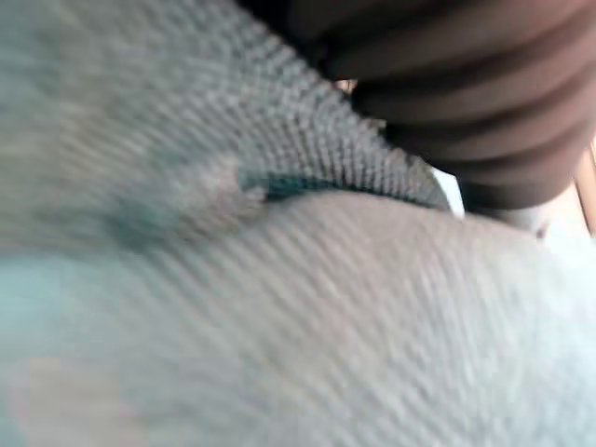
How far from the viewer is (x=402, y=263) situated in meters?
0.083

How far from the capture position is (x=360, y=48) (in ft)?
0.220

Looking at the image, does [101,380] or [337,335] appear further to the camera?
[337,335]

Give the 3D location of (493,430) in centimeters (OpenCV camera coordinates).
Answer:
(5.0, 5.3, 7.6)

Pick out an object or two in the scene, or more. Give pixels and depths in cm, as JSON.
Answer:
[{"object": "knit cloth", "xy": [278, 326], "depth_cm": 6.4}]

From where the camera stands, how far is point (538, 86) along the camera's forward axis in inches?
2.50

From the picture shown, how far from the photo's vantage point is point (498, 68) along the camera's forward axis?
6.0 centimetres

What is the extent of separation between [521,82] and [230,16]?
0.276 ft

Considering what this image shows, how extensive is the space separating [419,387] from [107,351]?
71 mm

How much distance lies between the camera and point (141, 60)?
0.275ft

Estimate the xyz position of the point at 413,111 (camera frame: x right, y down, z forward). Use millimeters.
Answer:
(28, -31, 74)

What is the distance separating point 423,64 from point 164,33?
2.91 inches

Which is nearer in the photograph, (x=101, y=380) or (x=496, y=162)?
(x=101, y=380)

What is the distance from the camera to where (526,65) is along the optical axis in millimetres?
59

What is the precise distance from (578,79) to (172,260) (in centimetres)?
10.1

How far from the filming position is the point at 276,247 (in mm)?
73

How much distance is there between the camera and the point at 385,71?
0.222 feet
